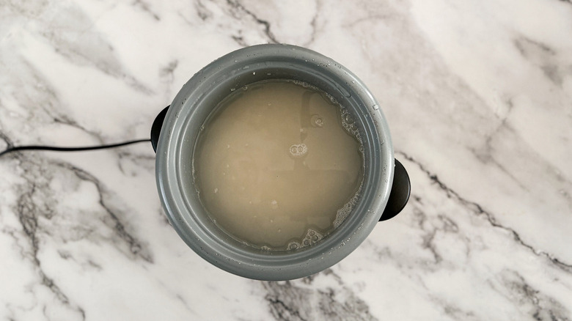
The gray ceramic pot seen at (198, 111) is how far from the camera, in centimetres?
About 66.4 cm

Measure the width of the gray ceramic pot seen at (198, 111) from the image. Measure in centimetres.
About 22.0 cm

What distance separates the black pot handle seen at (397, 193) from the camera, in centimetres?
About 73.8 cm

